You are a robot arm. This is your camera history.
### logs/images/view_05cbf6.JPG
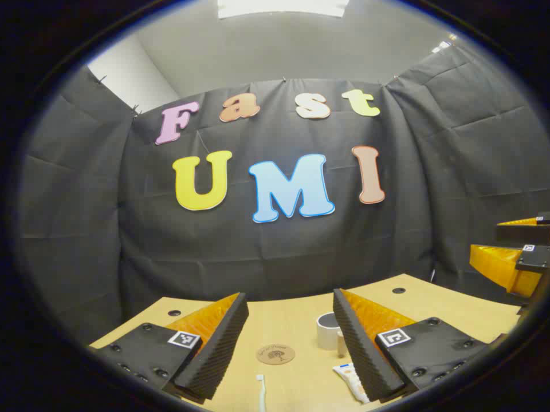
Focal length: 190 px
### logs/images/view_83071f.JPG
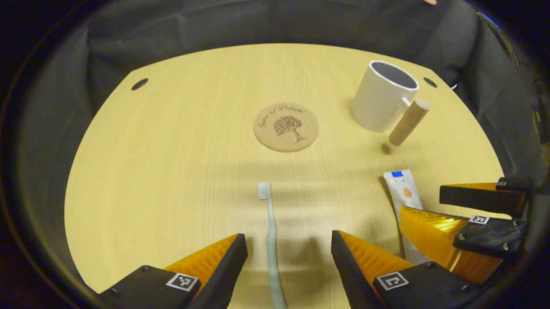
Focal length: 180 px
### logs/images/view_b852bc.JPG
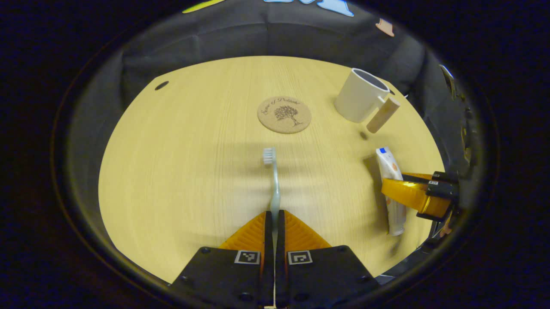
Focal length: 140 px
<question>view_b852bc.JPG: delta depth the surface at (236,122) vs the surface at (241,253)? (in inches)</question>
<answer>Looks like 6.2 in.</answer>
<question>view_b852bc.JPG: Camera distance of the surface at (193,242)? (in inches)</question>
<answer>5.2 in from the camera.</answer>
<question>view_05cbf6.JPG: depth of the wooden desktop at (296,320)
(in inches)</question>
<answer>20.1 in from the camera.</answer>
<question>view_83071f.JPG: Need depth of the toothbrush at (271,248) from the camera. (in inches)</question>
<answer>About 6.7 in from the camera.</answer>
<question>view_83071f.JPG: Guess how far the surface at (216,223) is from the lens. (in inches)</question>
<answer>Maybe 7.5 in.</answer>
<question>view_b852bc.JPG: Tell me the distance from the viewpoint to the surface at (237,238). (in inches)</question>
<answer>I'd estimate 3.5 in.</answer>
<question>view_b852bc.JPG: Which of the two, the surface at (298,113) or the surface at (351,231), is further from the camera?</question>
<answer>The surface at (298,113) is the farther one.</answer>
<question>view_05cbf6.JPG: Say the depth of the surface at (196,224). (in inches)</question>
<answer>Close to 35.3 in.</answer>
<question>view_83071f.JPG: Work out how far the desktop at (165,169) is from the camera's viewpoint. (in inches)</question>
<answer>Approximately 9.0 in.</answer>
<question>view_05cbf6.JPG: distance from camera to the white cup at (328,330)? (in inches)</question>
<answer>12.6 in, roughly.</answer>
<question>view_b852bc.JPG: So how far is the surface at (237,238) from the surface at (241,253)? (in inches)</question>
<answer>Approximately 1.0 in.</answer>
